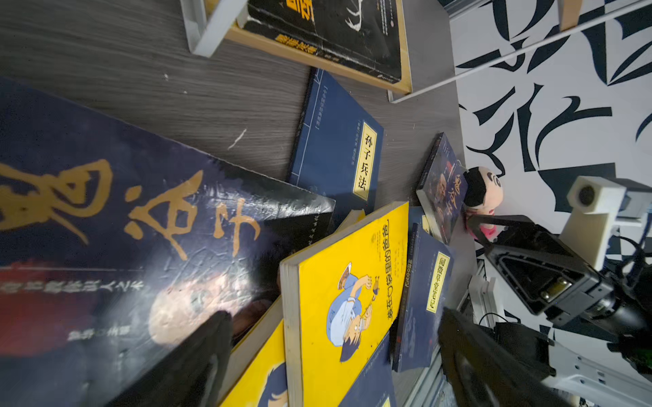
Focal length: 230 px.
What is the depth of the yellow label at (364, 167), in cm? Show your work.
True size ≈ 9.2 cm
Edge pixels: (360, 197), (370, 127)
Size in the image = √((370 - 360)² + (197 - 127)²) = 71 px
Distance = focal length × true size / size in the image = 230 × 9.2 / 71 = 29.8 cm
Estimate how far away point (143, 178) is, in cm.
11.9
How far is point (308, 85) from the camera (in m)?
0.24
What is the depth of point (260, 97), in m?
0.20
